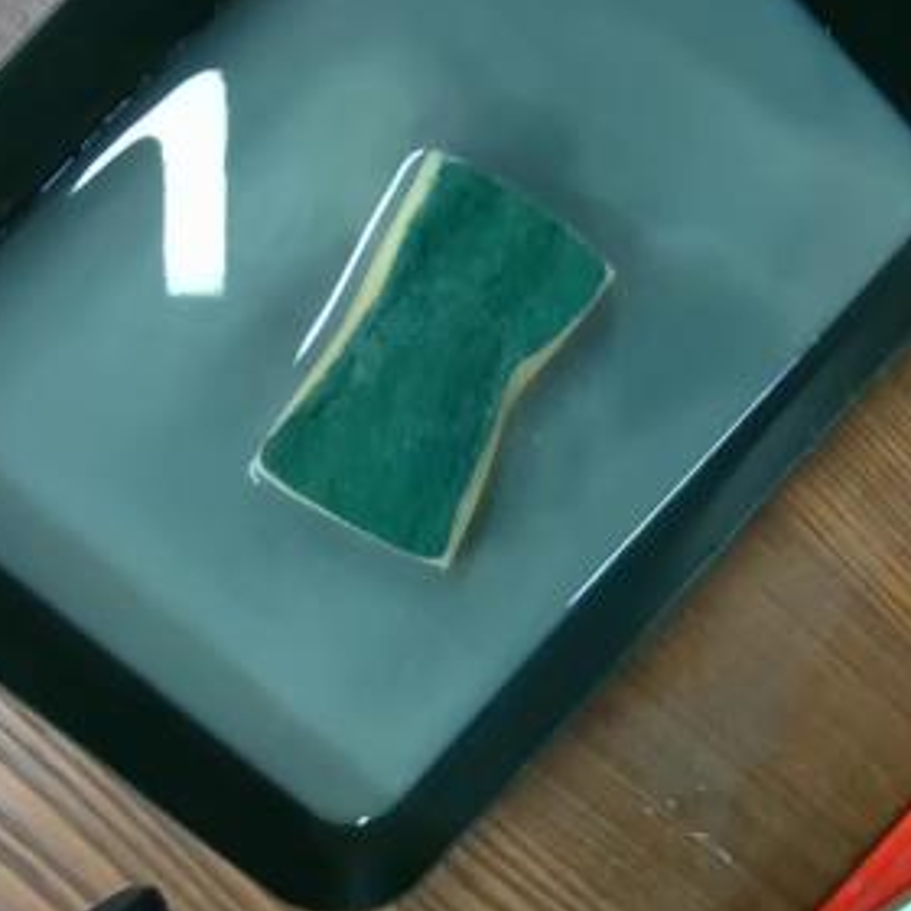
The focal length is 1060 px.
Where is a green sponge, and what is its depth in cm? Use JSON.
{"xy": [486, 281], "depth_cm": 25.1}
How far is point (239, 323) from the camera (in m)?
0.27
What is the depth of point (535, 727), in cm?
27.6
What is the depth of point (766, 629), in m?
0.31
